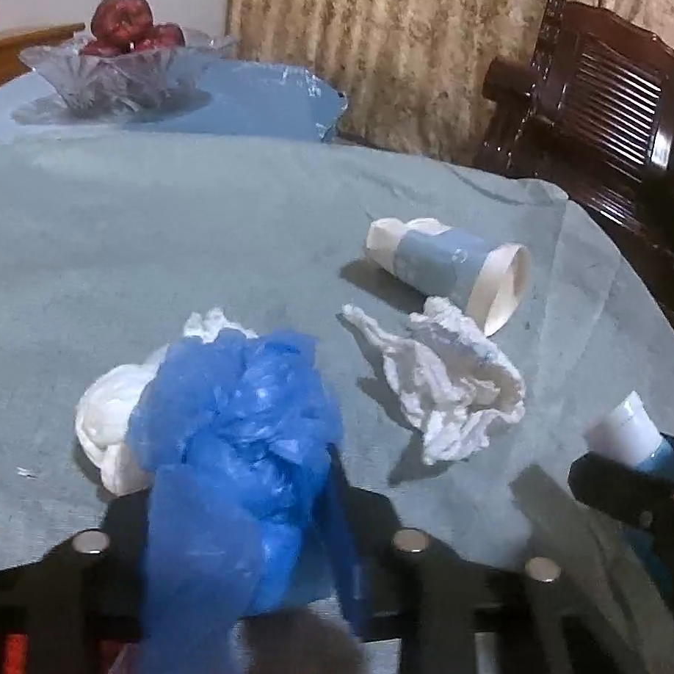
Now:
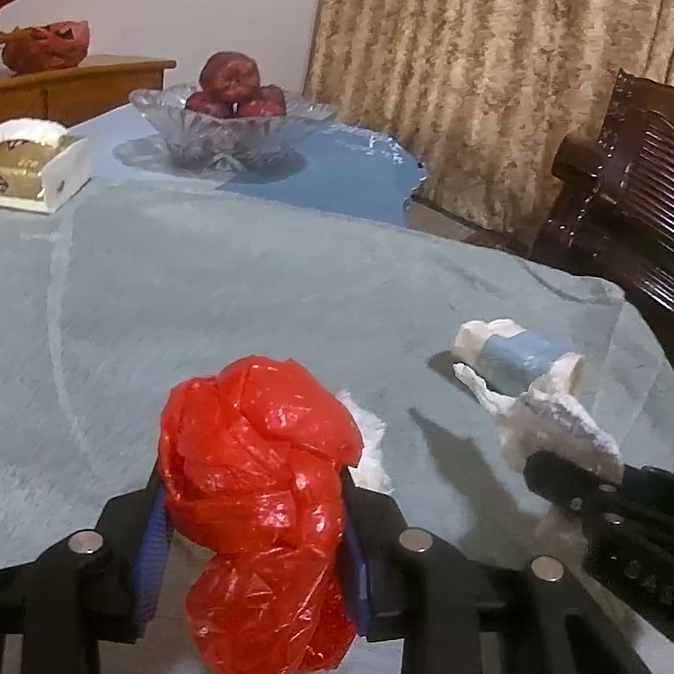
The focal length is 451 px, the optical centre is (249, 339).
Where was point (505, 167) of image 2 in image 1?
[436, 97]
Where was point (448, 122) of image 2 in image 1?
[374, 58]
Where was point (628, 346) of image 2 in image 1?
[579, 245]
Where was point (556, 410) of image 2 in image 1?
moved
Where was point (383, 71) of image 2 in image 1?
[303, 14]
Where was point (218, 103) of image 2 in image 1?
[111, 47]
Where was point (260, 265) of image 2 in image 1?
[149, 195]
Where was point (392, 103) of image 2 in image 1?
[314, 43]
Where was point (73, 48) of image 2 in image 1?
out of view
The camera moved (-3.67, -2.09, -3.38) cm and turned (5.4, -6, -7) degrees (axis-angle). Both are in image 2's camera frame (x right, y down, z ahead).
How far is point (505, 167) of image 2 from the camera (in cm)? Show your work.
In image 1: (436, 97)
Lens distortion: too large to triangulate
Estimated depth: about 168.4 cm
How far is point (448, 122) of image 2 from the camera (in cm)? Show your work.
In image 1: (374, 58)
Lens distortion: too large to triangulate
Estimated depth: about 176.8 cm
